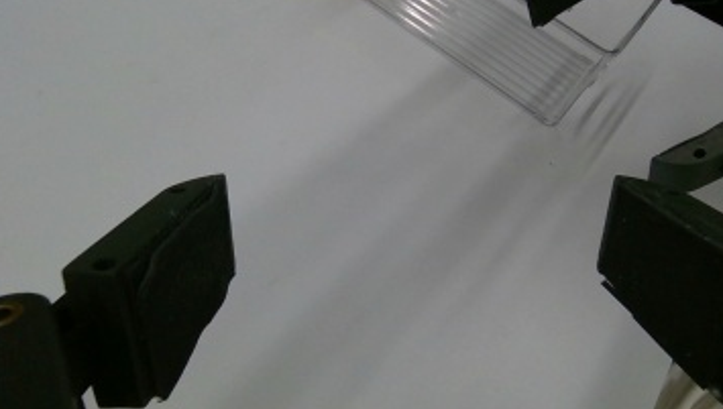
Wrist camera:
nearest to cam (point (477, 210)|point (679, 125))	point (477, 210)
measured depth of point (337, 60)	326 millimetres
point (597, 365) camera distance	239 millimetres
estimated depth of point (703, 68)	379 millimetres
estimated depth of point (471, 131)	309 millimetres
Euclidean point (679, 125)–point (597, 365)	224 millimetres
